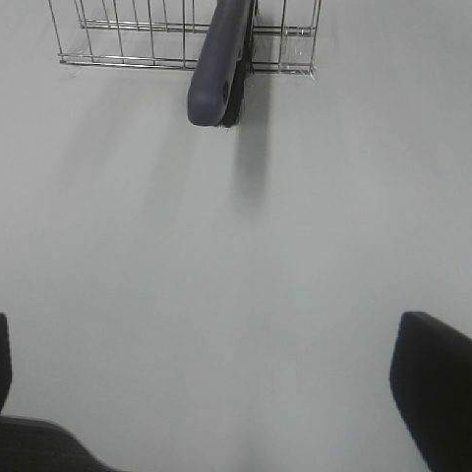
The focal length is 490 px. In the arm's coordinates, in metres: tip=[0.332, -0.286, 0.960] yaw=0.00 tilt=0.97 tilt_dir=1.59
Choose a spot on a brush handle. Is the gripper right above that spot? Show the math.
Brush handle: at (216, 59)
Spot straight below the gripper: below the image
Error right in the image ≈ 0.013 m
Error up in the image ≈ 0.253 m
Image right, in the arm's axes = (cos(yaw), sin(yaw)) = (cos(0.00), sin(0.00)) = (1.000, 0.000)
Image up, in the arm's axes = (-sin(yaw), cos(yaw)) = (0.000, 1.000)
Move = error right · image right + error up · image up = 0.013 · (1.000, 0.000) + 0.253 · (0.000, 1.000) = (0.013, 0.253) m
New position = tip + move = (0.332, -0.286) + (0.013, 0.253) = (0.345, -0.033) m
Length of the move = √(0.013² + 0.253²) = 0.253 m
Lined up (within 0.02 m)? 0.253 ≥ 0.02, so no
